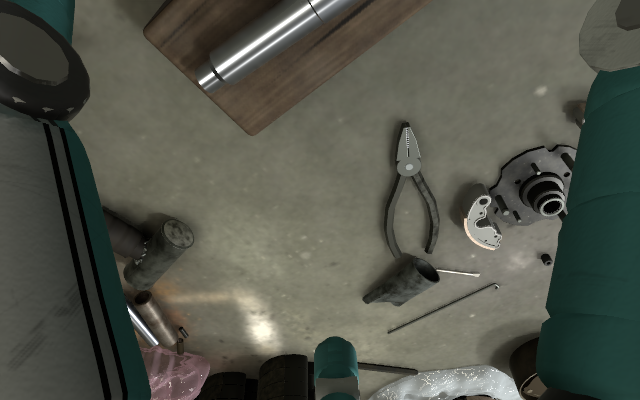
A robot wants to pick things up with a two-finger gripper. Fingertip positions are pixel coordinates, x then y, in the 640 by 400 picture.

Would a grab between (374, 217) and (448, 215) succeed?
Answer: Yes

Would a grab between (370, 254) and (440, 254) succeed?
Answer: No

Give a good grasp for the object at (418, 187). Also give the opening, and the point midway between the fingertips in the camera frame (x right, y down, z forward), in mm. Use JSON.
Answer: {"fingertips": [[369, 206], [450, 194]], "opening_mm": 83, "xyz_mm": [91, 1, 470]}

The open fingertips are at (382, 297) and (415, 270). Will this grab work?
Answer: No

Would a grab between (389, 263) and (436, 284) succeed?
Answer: Yes

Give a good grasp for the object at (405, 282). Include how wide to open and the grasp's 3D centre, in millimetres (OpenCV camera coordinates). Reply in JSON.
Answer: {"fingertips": [[373, 280], [416, 300]], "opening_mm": 68, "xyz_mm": [90, 108, 552]}

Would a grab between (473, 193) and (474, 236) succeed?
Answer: No

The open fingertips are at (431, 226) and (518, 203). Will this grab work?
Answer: No

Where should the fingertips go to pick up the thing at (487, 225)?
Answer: [[473, 181], [474, 245]]

